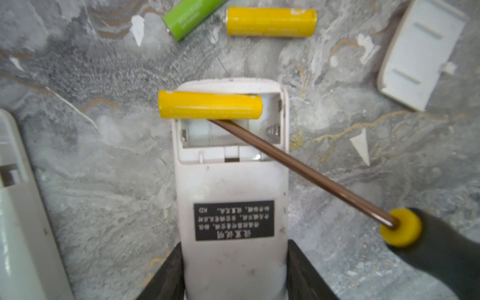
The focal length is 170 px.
Input: camera view, up or down, to get the fingers pointed at the yellow battery seen at <247, 21>
Output: up
Input: how far r the fingers from the lime green battery seen at <189, 13>
(in centimeters) Leave out the unit.
Output: 11.5
Input: Find the left/right offset of the yellow battery seen at <247, 21> relative to the tips of the gripper. (in centimeters)
Output: right by 0.7
